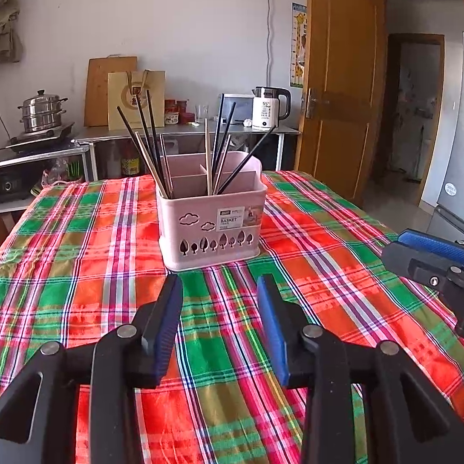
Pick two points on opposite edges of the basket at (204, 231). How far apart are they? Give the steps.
Real size ≈ 14.3 cm
Edges: (158, 213), (263, 207)
Size in the image = √((263 - 158)² + (213 - 207)²) = 105 px
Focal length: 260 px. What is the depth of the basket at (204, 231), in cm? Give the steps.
Depth = focal length · real size / size in the image = 260 · 14.3 / 105 = 35.4 cm
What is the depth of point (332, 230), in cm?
46.4
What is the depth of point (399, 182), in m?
3.04
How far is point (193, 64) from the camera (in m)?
1.46
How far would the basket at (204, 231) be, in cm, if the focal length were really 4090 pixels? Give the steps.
Depth = focal length · real size / size in the image = 4090 · 14.3 / 105 = 557.0 cm
